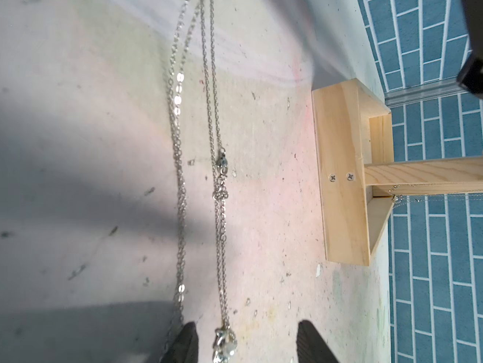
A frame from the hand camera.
What is the forward (approach-axis) distance from the jaw tips to the pale wooden jewelry display stand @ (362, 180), in centimetres?

12.7 centimeters

Along the line the hand is pointing, how far ahead of the fingertips does the pendant lie, in centimetres?

1.0 centimeters

What left-right shift would put the TCP in line with the pendant, in centimetres?

left: 1.1 centimeters

